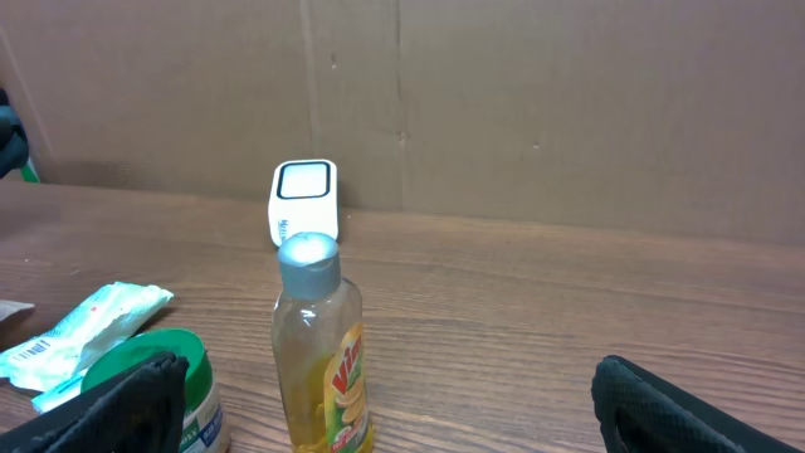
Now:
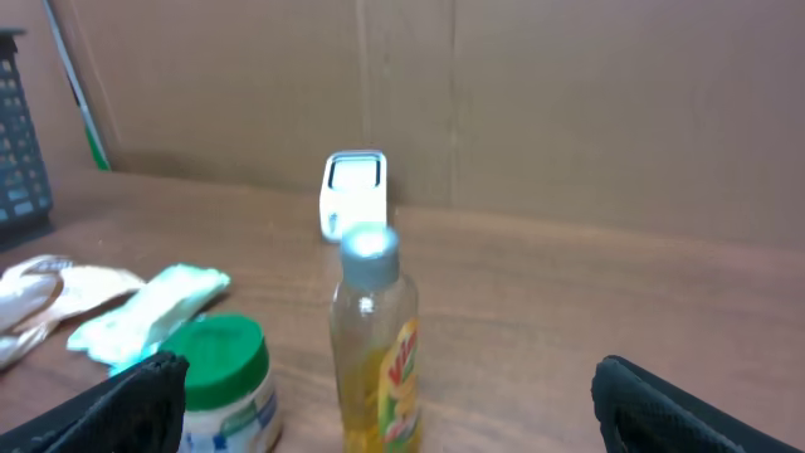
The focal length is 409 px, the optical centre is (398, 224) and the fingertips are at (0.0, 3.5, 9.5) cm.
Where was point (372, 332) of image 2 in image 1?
[315, 341]
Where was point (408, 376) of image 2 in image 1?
[354, 383]
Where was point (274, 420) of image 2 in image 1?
[221, 438]
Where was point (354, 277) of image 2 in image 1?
[294, 286]
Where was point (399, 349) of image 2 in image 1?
[343, 356]
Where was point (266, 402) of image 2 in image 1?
[209, 419]
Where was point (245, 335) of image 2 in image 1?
[185, 351]
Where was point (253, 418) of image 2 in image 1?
[195, 437]
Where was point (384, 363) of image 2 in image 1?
[328, 371]
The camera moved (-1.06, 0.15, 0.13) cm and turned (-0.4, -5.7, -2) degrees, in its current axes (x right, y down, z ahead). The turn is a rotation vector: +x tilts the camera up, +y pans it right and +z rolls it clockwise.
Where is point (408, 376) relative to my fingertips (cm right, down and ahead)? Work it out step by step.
Match in image 1: (354, 383)
Lens distortion: small
Corrected for the turn = (354, 383) rotated by (0.4, 5.7, 2) degrees = (389, 378)
Parallax in x = 389 - 408 = -19 px
Pixels from centre = 389 - 398 = -9 px
Depth = (focal length * move right - pixels from centre * move ahead) / parallax = (409 * (-1.06) - (-9) * 0.13) / (-19) = (-433.54 - (-1.17)) / (-19) = -432.37 / (-19) = 22.8 cm
Right of the camera = (x - centre x) * depth / focal length = (408 - 398) * 22.8 / 409 = 0.6 cm
Down from the camera = (y - centre y) * depth / focal length = (376 - 224) * 22.8 / 409 = 8.5 cm
Offset = (right, down, depth) - fingertips = (0.6, 8.5, 22.8) - (0.0, 3.5, 9.5) = (0.6, 5.0, 13.3) cm
Between the fingers? no
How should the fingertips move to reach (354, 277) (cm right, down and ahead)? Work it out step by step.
Match in image 1: (294, 286)
Lens distortion: small
Corrected for the turn = (294, 286) rotated by (0.4, 5.7, 2) degrees = (334, 279)
Parallax in x = 334 - 354 = -20 px
Pixels from centre = 334 - 398 = -64 px
Depth = (focal length * move right - pixels from centre * move ahead) / parallax = (409 * (-1.06) - (-64) * 0.13) / (-20) = (-433.54 - (-8.32)) / (-20) = -425.22 / (-20) = 21.3 cm
Right of the camera = (x - centre x) * depth / focal length = (354 - 398) * 21.3 / 409 = -2.3 cm
Down from the camera = (y - centre y) * depth / focal length = (277 - 224) * 21.3 / 409 = 2.8 cm
Offset = (right, down, depth) - fingertips = (-2.3, 2.8, 21.3) - (0.0, 3.5, 9.5) = (-2.3, -0.7, 11.8) cm
Between the fingers? no
